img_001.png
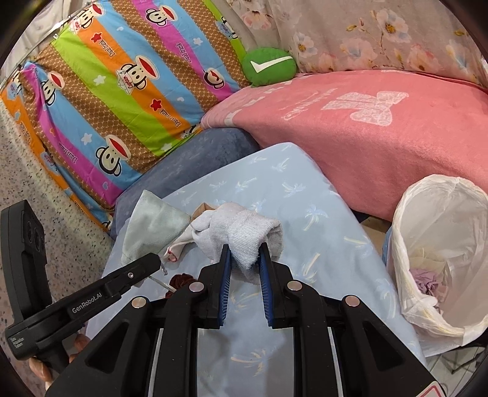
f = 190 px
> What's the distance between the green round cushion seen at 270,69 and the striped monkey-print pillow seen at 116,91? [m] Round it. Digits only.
0.92
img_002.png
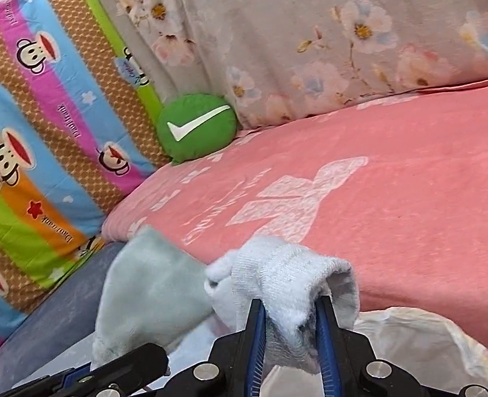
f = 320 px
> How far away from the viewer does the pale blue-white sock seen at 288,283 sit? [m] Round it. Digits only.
0.11
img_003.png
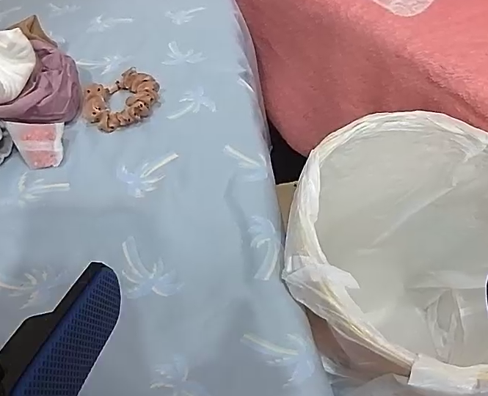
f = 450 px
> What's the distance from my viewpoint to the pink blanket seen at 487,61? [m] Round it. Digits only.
0.42
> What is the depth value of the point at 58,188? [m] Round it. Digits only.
0.34
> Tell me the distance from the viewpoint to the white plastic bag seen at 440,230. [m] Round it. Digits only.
0.45
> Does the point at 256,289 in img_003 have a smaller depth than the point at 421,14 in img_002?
Yes.
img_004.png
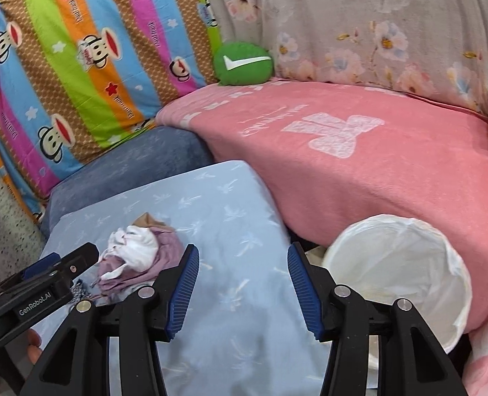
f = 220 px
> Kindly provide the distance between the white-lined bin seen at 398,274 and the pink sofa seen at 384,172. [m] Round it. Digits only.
0.21
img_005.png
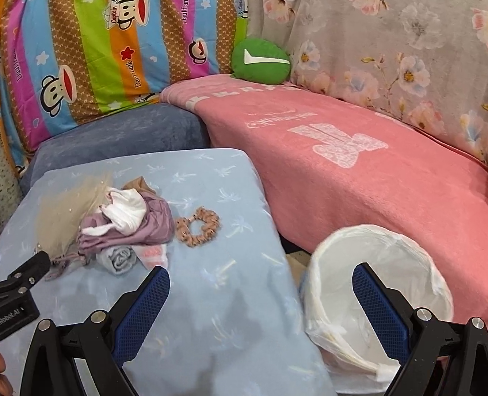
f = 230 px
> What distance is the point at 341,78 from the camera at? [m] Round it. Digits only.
0.94
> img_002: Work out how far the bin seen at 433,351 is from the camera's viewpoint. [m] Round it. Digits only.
0.28
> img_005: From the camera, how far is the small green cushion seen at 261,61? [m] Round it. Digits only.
1.13
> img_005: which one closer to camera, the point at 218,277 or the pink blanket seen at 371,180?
point at 218,277
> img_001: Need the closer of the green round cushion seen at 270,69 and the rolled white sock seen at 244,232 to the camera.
rolled white sock
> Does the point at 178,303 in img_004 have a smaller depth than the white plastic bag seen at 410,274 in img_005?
Yes.
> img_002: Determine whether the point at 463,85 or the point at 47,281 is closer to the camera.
point at 463,85
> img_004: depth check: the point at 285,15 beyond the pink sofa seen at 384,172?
Yes.
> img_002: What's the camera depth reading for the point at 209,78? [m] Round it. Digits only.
1.33
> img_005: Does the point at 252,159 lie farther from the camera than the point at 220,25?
No.
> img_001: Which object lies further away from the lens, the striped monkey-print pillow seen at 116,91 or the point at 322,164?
striped monkey-print pillow seen at 116,91
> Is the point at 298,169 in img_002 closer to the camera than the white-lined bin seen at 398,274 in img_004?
No.
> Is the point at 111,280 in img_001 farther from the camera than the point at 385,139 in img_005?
No.
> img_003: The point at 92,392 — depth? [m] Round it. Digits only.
0.24
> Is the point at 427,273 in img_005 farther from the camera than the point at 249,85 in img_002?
No.
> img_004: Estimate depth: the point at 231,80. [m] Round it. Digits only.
1.16
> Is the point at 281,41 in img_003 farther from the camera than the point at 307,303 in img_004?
Yes.
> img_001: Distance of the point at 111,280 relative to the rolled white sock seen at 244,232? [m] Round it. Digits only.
0.10
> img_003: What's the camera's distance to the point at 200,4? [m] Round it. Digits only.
0.54
